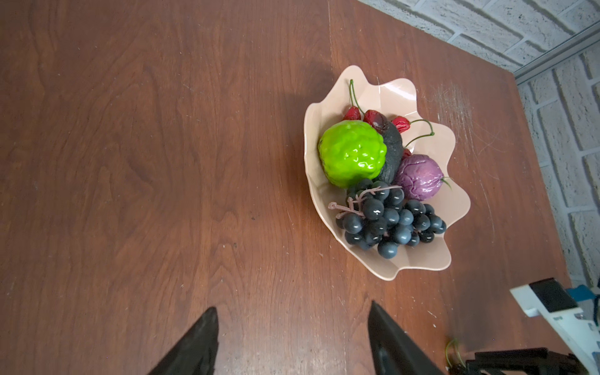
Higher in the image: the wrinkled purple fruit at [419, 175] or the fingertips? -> The wrinkled purple fruit at [419, 175]
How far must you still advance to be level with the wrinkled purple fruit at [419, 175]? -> 19.5 centimetres
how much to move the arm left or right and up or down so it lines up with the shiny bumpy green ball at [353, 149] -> 6.9 centimetres right and 2.2 centimetres up
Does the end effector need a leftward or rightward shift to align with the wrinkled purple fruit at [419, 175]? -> Right
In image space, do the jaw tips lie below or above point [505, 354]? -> Above
